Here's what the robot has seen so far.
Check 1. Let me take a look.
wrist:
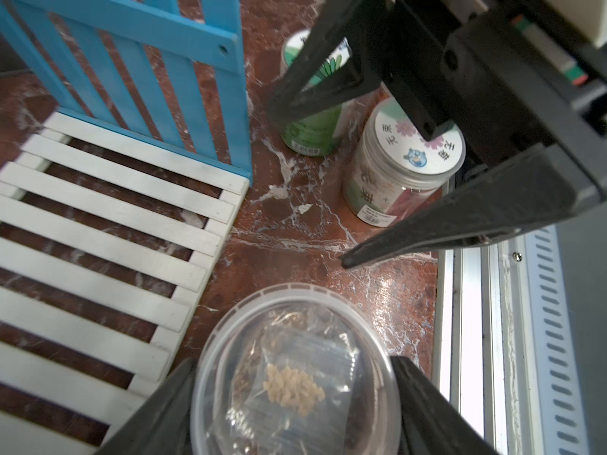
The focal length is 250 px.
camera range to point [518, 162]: 0.08 metres
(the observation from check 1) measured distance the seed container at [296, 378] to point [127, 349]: 0.17 metres
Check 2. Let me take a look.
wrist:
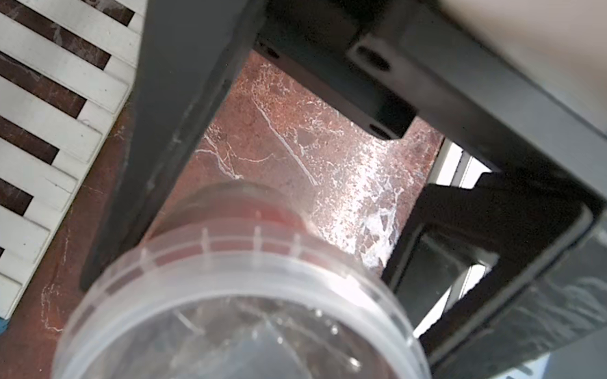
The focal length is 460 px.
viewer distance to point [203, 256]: 0.07 metres
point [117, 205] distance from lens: 0.09 metres
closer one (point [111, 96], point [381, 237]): point [111, 96]
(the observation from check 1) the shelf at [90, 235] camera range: 0.21 metres
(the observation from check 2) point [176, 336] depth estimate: 0.08 metres
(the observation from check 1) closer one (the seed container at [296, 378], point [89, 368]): the seed container at [296, 378]
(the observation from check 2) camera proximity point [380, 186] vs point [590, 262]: point [590, 262]
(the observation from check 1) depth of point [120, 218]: 0.22 metres
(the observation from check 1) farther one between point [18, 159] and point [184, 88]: point [18, 159]
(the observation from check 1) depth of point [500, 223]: 0.08 metres
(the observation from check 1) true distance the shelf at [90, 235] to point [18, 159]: 0.11 metres
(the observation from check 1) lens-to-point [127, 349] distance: 0.19 metres
